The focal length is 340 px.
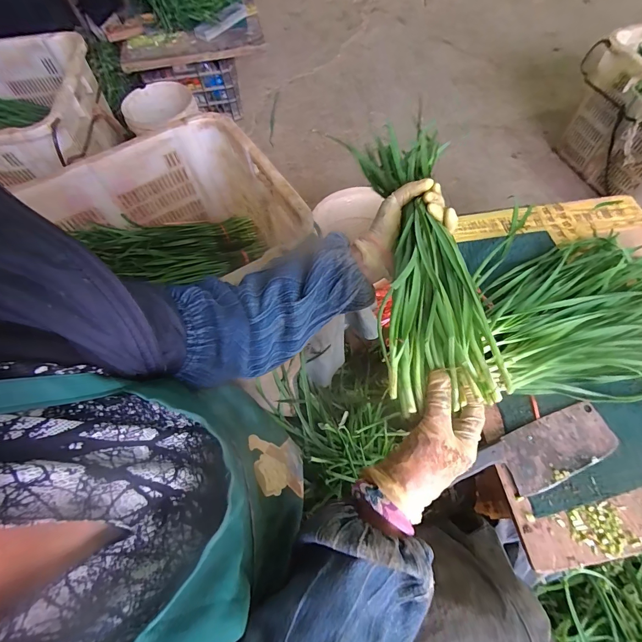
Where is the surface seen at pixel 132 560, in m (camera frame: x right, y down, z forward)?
(-0.121, 0.154, 0.218)

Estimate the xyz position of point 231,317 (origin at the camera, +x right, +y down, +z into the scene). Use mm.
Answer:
(-97, -3, 369)

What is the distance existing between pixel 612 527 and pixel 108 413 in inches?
24.60

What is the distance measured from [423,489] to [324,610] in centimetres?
11.8

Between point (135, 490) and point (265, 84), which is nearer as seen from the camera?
point (135, 490)

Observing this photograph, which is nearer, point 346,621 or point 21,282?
point 21,282

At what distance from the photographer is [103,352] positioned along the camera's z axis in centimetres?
23.6

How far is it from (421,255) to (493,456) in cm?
33.4

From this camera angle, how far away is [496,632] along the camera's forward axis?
336 millimetres

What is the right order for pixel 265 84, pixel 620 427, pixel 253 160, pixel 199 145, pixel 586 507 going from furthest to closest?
pixel 265 84
pixel 199 145
pixel 253 160
pixel 620 427
pixel 586 507

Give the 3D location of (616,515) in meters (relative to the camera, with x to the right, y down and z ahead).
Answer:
(0.407, 0.268, 0.469)

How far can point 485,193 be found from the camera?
4.069 feet

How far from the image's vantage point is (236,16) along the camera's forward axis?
115.8 centimetres

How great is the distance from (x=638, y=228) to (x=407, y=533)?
2.713 ft

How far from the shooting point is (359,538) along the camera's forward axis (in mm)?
262

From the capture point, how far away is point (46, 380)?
0.674 feet

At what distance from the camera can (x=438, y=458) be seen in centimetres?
29.0

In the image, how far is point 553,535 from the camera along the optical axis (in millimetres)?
462

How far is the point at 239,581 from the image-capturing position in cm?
26.8

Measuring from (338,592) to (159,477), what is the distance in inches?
6.41

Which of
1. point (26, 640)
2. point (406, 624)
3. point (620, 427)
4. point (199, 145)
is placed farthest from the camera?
point (199, 145)

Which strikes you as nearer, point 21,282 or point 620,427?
point 21,282

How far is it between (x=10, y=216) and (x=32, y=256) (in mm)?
46
